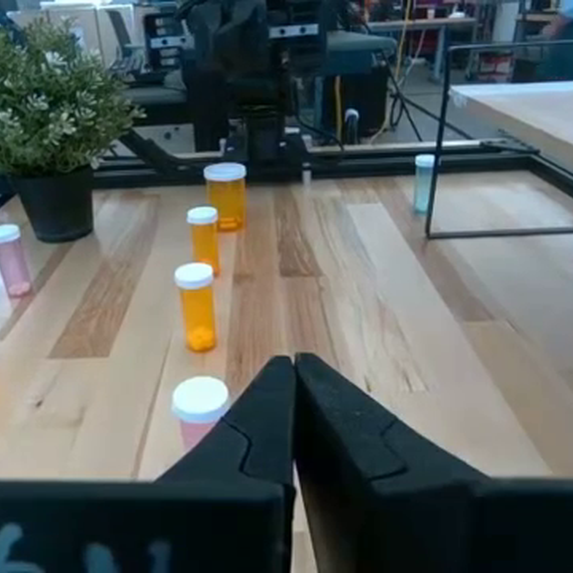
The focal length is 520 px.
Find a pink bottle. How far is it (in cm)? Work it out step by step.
Location: (5, 233)
Edges: (0, 224), (25, 293)
Span in pixels = sqrt((25 - 0)**2 + (293 - 224)**2) = 73 px
Physical span ~ 6.6 cm
Depth = focal length * physical span / span in pixels = 520 * 6.6 / 73 = 47.0 cm
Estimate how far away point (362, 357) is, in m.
0.36
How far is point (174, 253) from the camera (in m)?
0.53
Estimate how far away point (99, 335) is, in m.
0.41
